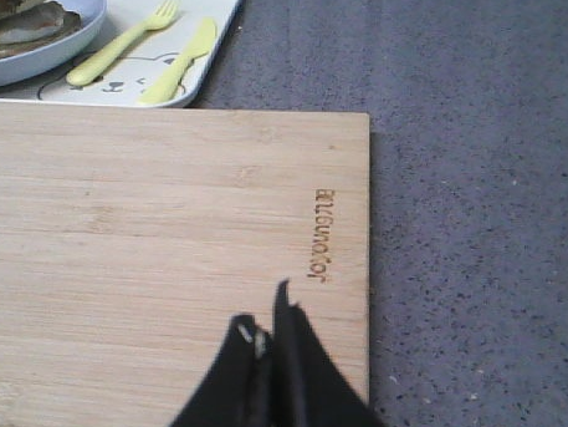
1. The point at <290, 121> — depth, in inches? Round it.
16 inches.
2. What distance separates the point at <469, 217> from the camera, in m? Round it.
0.35 metres.
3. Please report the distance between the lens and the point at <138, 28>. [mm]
532 millimetres.
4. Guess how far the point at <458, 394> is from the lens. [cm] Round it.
26 centimetres.
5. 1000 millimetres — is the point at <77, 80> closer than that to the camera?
Yes.
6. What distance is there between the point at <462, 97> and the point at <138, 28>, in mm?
283 millimetres.
